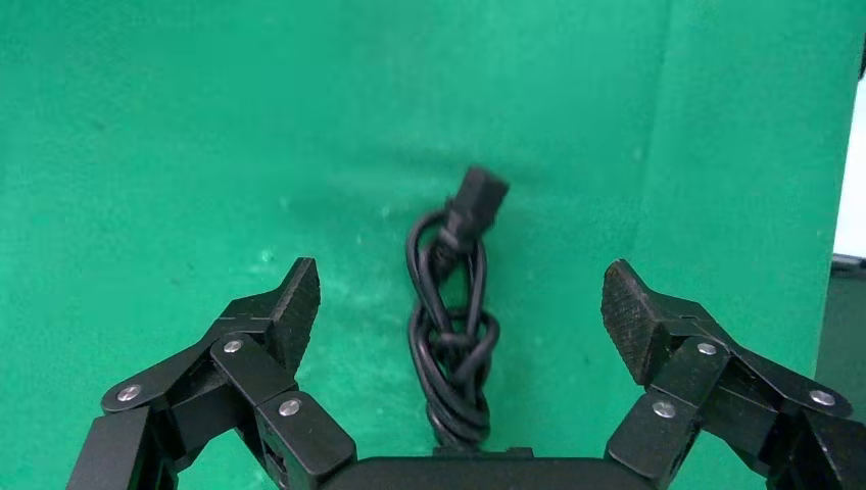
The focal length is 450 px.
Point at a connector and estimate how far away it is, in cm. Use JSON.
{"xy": [473, 208], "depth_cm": 21.3}
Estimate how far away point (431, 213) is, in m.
0.238
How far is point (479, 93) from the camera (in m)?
0.240
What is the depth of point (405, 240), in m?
0.242
